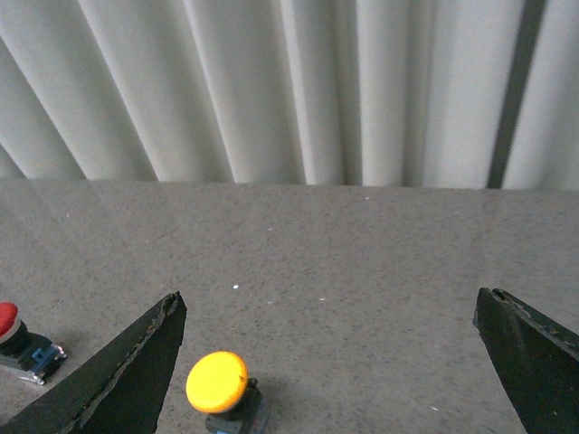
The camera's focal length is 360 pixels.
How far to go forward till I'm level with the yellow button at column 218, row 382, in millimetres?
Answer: 65
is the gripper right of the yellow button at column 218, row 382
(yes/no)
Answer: Yes
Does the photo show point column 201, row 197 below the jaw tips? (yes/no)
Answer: No
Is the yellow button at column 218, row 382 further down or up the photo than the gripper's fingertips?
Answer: Down
